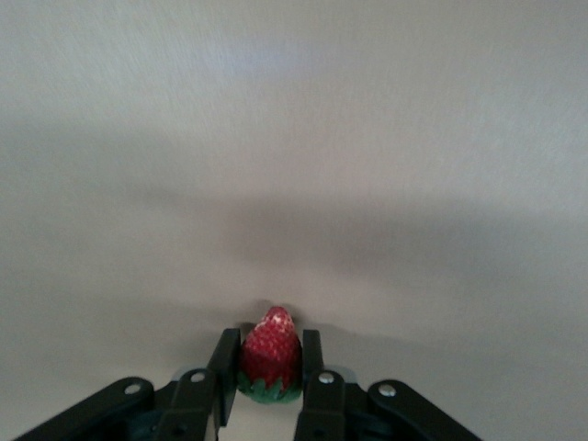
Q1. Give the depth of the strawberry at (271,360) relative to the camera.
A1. 13.8 centimeters

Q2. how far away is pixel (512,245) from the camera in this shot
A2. 15.8 centimeters

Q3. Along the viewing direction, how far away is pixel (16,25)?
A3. 13.8 centimeters

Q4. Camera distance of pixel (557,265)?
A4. 16.0 centimeters

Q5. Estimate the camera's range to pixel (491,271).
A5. 16.1 centimeters

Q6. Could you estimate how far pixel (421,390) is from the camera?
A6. 17.4 centimeters

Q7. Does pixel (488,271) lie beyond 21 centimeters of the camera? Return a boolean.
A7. False

